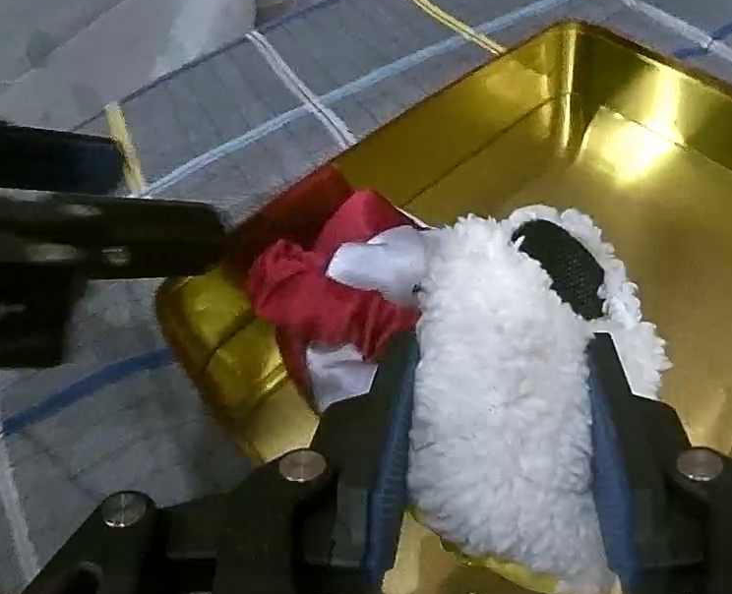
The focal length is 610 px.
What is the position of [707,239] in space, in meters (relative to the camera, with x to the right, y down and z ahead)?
(0.145, -0.021, 0.229)

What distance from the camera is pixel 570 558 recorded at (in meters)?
0.093

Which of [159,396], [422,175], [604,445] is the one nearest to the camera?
[604,445]

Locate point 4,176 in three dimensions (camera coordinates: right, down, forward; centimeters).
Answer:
(-11.4, -3.1, 16.1)

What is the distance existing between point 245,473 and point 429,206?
0.463 feet

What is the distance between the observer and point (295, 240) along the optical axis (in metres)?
0.232

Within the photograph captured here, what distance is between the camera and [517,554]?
0.094 metres

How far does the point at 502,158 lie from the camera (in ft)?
0.912

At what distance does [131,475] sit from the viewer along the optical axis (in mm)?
218

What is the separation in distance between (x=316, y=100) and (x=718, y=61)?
9.48 inches

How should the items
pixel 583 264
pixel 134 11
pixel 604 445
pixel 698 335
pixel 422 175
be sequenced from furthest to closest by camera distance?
pixel 134 11, pixel 422 175, pixel 698 335, pixel 583 264, pixel 604 445

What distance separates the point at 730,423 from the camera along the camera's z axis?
0.185 meters

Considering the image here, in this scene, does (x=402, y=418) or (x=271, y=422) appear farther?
(x=271, y=422)

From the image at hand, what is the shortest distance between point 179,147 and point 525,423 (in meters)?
0.288

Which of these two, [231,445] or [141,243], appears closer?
[141,243]

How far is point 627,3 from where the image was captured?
1.120 ft

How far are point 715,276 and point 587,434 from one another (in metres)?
0.163

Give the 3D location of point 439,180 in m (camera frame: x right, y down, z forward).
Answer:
(0.034, -0.054, 0.277)

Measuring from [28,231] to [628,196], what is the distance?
0.784ft

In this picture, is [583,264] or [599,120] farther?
[599,120]

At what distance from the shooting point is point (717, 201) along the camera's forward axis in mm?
238

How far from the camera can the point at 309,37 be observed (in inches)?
14.73

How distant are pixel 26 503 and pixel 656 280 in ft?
0.917
